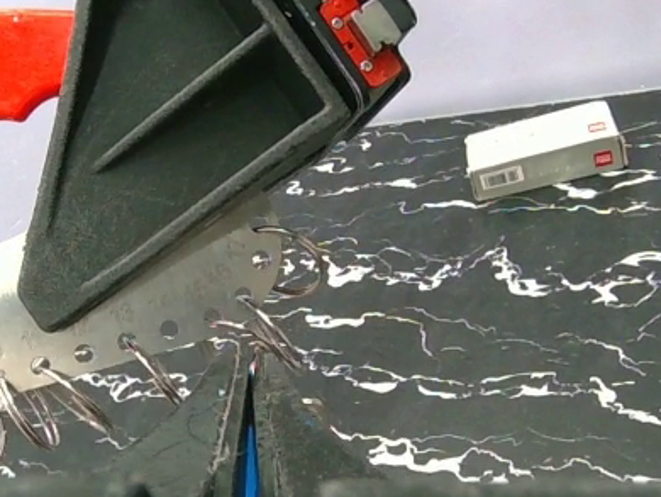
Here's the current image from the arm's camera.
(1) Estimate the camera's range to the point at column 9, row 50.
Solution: Close to 14.8 centimetres.
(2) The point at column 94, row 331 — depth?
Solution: It's roughly 14.5 centimetres from the lens.
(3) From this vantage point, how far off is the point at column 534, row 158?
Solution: Looks like 54.9 centimetres.
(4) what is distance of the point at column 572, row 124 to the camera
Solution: About 55.3 centimetres from the camera.
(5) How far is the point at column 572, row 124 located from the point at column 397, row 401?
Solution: 27.0 centimetres or so.
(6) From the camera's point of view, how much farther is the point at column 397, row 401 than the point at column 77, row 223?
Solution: Just about 30.2 centimetres.
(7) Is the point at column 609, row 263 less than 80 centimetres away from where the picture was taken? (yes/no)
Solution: Yes.
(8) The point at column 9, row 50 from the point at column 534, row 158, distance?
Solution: Looks like 46.5 centimetres.
